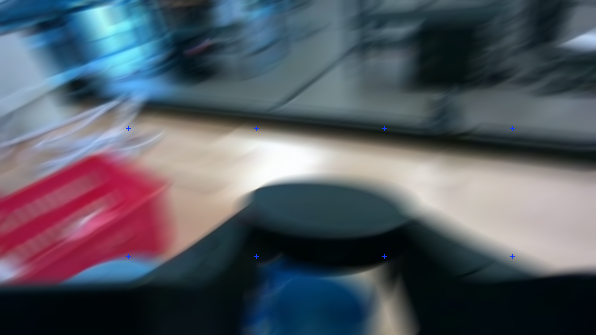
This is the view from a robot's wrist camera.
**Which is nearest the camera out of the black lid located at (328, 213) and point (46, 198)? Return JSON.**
{"answer": "black lid located at (328, 213)"}

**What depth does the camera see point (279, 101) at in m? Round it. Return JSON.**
{"answer_m": 2.53}

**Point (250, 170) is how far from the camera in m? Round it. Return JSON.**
{"answer_m": 0.33}

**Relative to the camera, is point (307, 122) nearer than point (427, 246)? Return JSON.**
{"answer": false}

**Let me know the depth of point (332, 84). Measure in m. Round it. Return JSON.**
{"answer_m": 2.71}

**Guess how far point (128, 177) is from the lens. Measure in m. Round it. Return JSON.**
{"answer_m": 0.25}

